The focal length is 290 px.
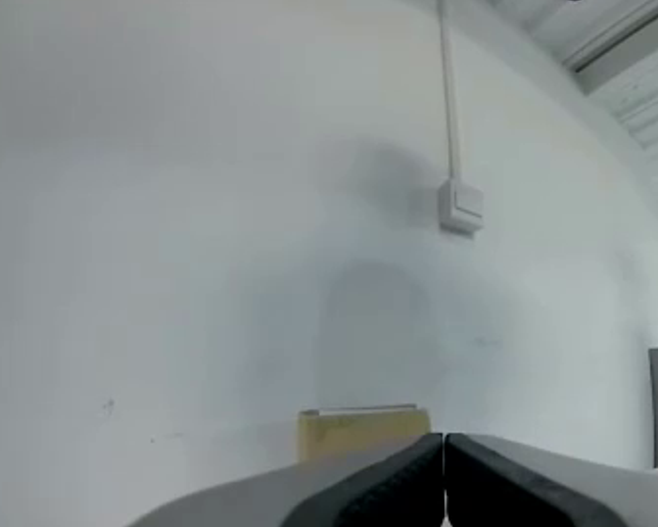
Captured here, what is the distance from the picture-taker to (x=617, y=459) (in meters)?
0.490

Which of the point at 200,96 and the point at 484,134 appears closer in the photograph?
the point at 200,96

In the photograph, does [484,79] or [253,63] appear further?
[484,79]

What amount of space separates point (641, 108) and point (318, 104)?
1956 millimetres

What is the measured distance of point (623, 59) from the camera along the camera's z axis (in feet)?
2.615

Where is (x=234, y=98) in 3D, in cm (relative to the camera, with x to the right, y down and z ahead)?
(-16.4, -26.0, 47.2)

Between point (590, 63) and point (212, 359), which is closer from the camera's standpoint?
point (212, 359)

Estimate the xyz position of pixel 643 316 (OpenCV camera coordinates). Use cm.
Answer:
(119.9, 19.1, 70.8)

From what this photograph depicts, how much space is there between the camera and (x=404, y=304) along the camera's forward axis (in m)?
0.458

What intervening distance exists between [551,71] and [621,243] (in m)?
0.820

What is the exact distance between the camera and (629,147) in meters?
1.109

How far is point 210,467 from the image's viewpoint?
1.096 feet

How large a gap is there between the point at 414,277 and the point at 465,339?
148mm

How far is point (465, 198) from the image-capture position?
49.9 cm

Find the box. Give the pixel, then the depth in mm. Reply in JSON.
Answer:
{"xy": [363, 433], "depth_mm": 316}

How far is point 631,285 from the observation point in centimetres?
71.9

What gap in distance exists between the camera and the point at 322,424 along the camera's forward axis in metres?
0.316

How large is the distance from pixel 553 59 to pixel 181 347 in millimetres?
1702
